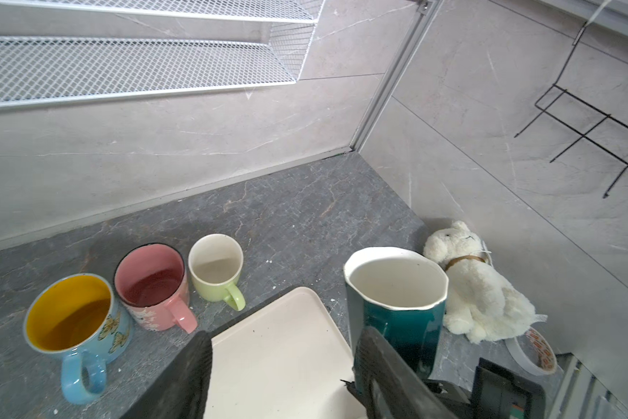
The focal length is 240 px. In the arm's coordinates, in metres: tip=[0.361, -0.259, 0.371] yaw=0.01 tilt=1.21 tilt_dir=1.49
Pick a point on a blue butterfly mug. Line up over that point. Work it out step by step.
Blue butterfly mug: pixel (74, 319)
Where the gripper would land: (233, 415)
Gap right in the image ≈ -0.235 m
Gap up in the image ≈ 0.093 m
Image right, in the arm's axes = (cos(yaw), sin(yaw)) = (cos(0.01), sin(0.01)) = (1.000, 0.010)
Image up, in the arm's axes = (-sin(yaw), cos(yaw)) = (-0.010, 1.000)
Move = gap right × image right + gap up × image up = -0.235 × (1.000, 0.010) + 0.093 × (-0.010, 1.000) = (-0.236, 0.091) m
New position = tip + move = (0.361, -0.259) + (-0.236, 0.091) = (0.125, -0.168) m
Distance to move = √((-0.236)² + 0.091²) = 0.253 m
Lined up before the move (within 0.02 m)? 0.253 ≥ 0.02, so no
